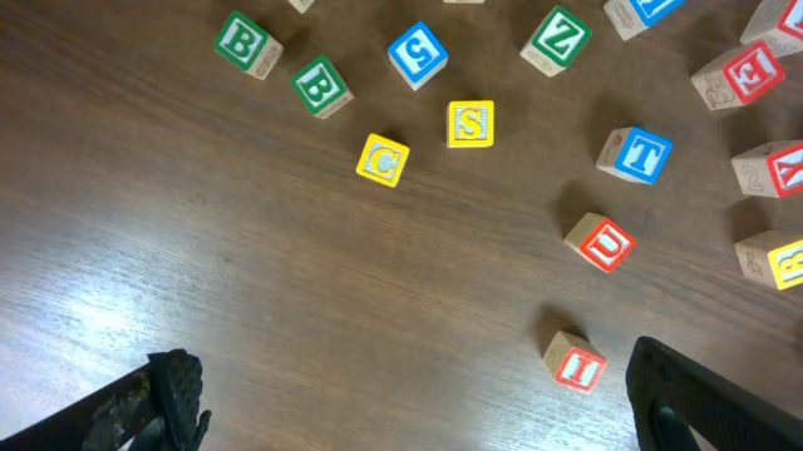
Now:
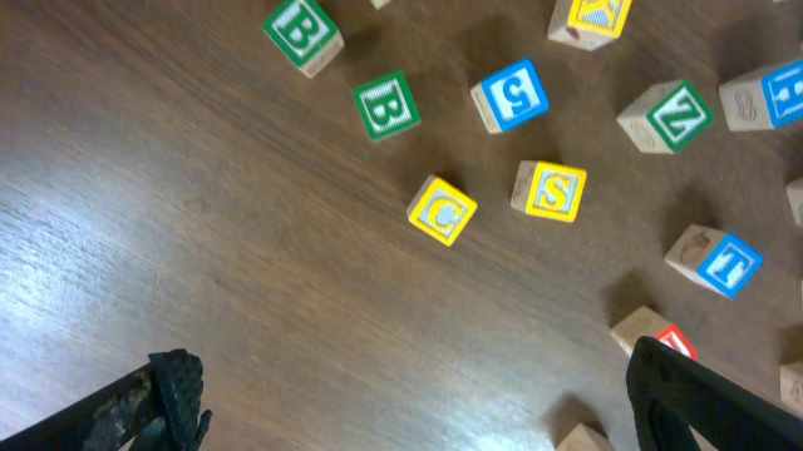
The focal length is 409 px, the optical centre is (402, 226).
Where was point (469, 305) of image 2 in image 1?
[433, 240]
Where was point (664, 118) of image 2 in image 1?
[548, 41]
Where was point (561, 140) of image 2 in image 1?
[477, 83]
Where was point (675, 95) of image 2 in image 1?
[553, 20]
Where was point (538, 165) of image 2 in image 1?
[451, 105]
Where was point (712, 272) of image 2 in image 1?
[628, 164]
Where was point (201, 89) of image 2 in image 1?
[184, 108]
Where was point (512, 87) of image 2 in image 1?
[413, 46]
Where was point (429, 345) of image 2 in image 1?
[407, 281]
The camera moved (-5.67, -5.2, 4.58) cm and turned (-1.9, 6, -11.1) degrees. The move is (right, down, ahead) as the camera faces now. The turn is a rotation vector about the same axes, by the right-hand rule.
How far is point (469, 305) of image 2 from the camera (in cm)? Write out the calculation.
Match in image 1: (433, 240)
Lens distortion: small
With the camera's turn undone = (433, 240) rotated by (1.9, -6, 11.1) degrees = (388, 228)
Parallax in x = 388 - 469 = -81 px
Pixels from centre = 388 - 402 = -14 px
Depth = (focal length × move right - pixels from centre × move ahead) / parallax = (409 × (-5.67) - (-14) × 4.58) / (-81) = (-2319.03 - (-64.12)) / (-81) = -2254.91 / (-81) = 27.8 cm
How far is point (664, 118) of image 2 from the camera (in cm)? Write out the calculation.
Match in image 1: (548, 41)
Lens distortion: small
With the camera's turn undone = (548, 41) rotated by (1.9, -6, 11.1) degrees = (536, 58)
Parallax in x = 536 - 664 = -128 px
Pixels from centre = 536 - 402 = 134 px
Depth = (focal length × move right - pixels from centre × move ahead) / parallax = (409 × (-5.67) - 134 × 4.58) / (-128) = (-2319.03 - 613.72) / (-128) = -2932.75 / (-128) = 22.9 cm
